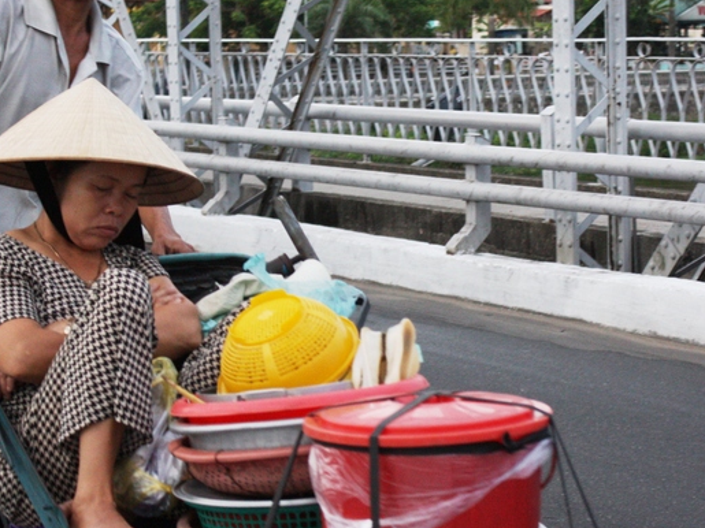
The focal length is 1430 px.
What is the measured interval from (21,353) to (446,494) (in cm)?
106

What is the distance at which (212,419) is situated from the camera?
8.46ft

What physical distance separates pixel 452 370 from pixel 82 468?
4.55 metres

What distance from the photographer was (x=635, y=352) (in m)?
7.54

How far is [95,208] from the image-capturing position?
10.2ft

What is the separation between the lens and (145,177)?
10.6ft

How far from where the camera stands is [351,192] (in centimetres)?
1427

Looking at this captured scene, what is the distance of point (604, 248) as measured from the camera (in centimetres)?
1030

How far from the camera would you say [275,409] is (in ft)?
8.30

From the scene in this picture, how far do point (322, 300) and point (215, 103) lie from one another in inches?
397

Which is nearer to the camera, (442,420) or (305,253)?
(442,420)

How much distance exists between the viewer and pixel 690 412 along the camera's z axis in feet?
20.5

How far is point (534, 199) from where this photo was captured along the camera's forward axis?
8926mm

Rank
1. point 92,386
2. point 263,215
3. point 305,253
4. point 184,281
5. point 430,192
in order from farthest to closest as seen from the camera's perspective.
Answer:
point 263,215 > point 430,192 > point 305,253 > point 184,281 > point 92,386

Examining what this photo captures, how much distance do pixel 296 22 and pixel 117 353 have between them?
27.9 feet

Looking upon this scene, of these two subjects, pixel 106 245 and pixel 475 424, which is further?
pixel 106 245

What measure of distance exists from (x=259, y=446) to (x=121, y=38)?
186cm

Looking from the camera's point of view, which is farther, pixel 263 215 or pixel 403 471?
pixel 263 215

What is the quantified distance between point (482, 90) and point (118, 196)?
772 inches

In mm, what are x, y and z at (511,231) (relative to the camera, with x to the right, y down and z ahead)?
(1234, -250, 11090)

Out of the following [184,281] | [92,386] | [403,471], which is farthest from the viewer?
[184,281]

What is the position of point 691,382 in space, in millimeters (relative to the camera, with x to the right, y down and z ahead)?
(1626, 568, 6800)

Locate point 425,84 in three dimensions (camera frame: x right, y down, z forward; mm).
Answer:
(1174, -2914, 23126)
